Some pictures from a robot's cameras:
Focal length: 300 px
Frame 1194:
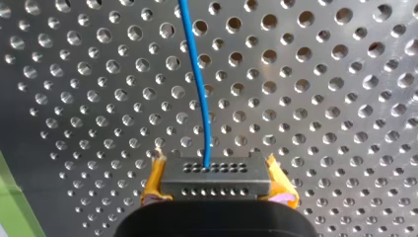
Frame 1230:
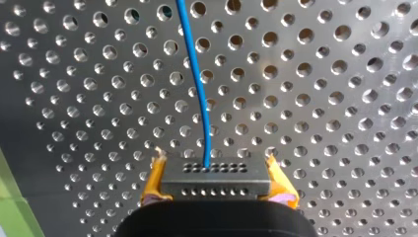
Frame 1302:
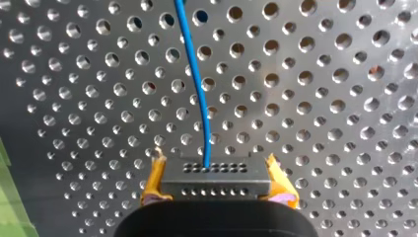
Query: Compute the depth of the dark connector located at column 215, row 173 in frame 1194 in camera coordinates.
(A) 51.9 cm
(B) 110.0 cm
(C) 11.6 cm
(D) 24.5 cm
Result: C
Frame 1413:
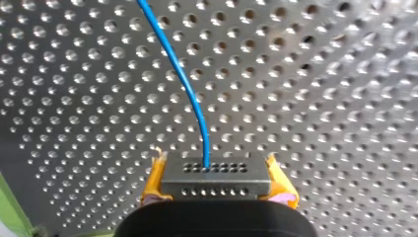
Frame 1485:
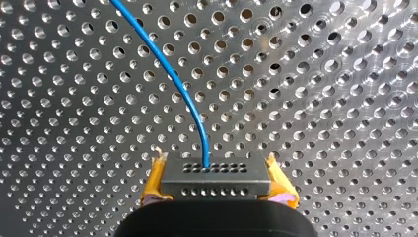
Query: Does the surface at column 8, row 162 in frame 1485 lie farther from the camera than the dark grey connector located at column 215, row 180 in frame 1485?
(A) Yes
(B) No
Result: A
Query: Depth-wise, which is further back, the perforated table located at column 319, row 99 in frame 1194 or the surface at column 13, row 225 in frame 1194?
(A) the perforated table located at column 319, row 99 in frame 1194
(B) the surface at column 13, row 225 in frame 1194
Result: B
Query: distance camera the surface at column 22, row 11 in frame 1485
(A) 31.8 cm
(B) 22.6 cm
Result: B
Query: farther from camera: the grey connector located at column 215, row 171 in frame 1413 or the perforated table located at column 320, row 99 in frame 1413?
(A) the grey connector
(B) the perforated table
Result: B
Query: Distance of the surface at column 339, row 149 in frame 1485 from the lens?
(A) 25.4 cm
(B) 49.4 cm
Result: A
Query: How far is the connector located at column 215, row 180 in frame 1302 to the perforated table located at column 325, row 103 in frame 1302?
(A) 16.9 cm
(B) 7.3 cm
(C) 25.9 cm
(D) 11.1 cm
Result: D
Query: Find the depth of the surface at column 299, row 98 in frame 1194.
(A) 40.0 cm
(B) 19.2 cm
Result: B
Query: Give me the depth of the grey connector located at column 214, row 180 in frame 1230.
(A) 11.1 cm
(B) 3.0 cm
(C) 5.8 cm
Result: A
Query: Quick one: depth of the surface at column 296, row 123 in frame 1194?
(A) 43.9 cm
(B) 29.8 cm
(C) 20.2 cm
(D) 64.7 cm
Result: C
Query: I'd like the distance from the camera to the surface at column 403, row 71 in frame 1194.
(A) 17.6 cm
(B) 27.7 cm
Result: A
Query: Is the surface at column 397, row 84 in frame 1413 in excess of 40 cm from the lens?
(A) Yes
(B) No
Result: B
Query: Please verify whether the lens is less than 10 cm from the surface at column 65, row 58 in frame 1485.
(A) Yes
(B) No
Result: B
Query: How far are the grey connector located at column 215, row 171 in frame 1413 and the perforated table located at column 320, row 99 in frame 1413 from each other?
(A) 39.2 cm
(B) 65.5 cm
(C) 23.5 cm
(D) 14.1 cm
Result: D
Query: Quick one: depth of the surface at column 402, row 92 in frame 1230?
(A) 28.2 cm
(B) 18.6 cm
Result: B
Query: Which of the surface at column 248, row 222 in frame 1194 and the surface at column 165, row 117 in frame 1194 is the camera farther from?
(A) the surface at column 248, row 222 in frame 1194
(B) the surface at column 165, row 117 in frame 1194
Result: B
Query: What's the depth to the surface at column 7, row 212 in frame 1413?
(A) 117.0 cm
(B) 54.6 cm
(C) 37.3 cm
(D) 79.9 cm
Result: C
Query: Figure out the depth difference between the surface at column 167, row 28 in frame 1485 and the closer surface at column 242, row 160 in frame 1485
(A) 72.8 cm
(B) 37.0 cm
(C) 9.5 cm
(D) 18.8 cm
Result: C
